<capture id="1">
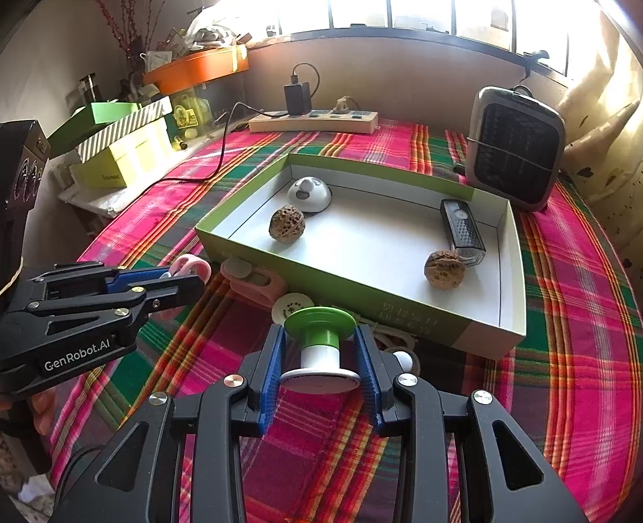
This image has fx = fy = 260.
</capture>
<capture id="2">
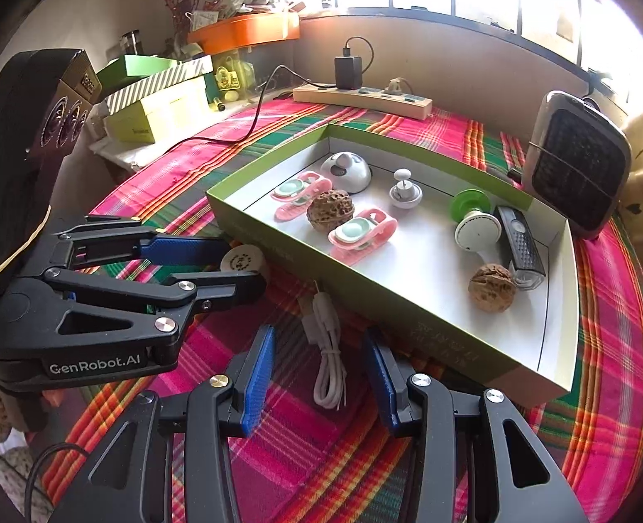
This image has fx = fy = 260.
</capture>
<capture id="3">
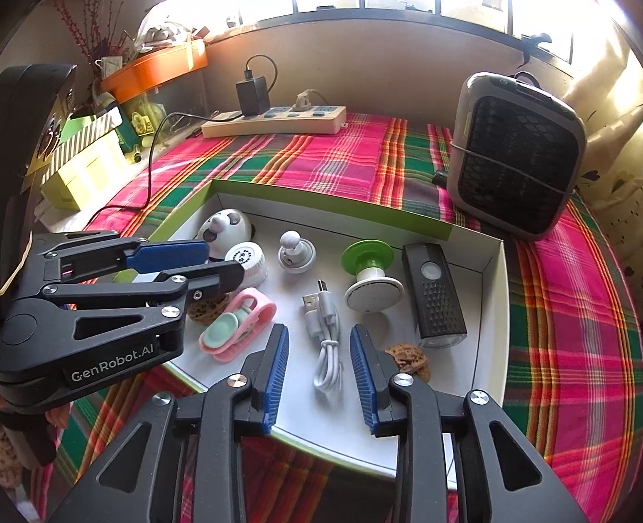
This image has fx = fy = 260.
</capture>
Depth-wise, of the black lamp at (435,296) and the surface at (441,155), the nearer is the black lamp at (435,296).
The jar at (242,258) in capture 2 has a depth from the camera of 14.1 cm.
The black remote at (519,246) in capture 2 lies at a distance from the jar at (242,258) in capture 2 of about 17.4 cm.
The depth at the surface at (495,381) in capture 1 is 11.9 cm.
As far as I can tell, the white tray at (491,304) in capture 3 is 12.9 cm from the camera.
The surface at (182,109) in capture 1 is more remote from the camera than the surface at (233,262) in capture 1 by 30.9 cm.
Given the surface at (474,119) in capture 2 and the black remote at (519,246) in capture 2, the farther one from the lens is the surface at (474,119) in capture 2.
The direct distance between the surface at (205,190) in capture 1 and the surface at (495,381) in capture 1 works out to 36.0 cm.
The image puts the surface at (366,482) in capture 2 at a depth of 7.9 cm.
